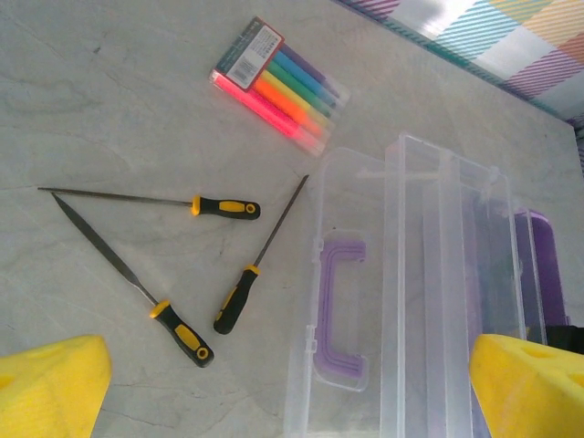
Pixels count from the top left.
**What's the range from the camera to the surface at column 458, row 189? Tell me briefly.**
Maybe 28.5 cm.

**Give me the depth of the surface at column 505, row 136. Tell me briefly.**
Roughly 56.7 cm from the viewpoint.

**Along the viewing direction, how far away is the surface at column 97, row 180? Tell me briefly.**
Somewhere near 28.1 cm.

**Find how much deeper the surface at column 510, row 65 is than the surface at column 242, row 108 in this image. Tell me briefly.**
Close to 22.4 cm.

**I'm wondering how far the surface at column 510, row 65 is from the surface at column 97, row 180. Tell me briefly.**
About 63.9 cm apart.

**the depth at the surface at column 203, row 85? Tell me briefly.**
34.4 cm or so.

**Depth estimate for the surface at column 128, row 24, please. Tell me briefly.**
Looks like 32.5 cm.

